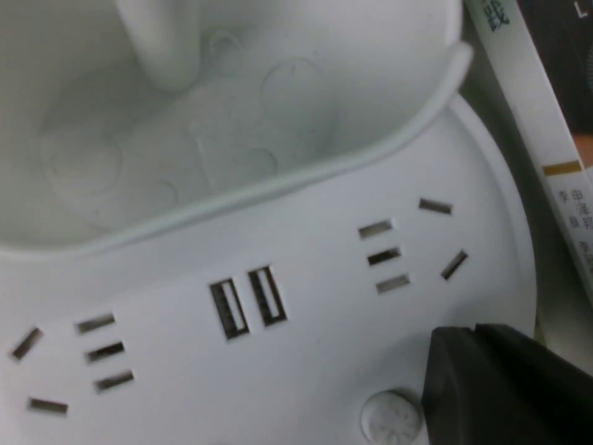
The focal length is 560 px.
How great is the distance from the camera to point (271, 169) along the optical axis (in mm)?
120

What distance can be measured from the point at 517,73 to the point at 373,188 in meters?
0.04

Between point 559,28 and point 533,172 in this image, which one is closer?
point 559,28

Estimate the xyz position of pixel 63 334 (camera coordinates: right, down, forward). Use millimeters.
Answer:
(-47, 23, 111)

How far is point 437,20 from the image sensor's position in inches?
2.92

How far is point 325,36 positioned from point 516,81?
0.04 meters

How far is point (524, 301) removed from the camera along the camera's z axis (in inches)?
5.10

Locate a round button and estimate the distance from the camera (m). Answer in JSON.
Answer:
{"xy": [390, 421], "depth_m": 0.122}

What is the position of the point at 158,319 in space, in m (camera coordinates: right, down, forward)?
(-0.029, 0.020, 0.114)

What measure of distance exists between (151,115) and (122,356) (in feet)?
0.17

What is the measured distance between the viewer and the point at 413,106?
0.07 meters

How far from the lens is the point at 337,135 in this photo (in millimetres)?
120

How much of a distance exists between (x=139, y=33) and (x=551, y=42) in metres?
0.08

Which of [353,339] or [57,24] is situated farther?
[353,339]

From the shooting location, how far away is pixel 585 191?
0.12 metres

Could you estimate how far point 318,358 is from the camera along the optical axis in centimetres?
12.0

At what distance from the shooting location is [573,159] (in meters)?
0.12
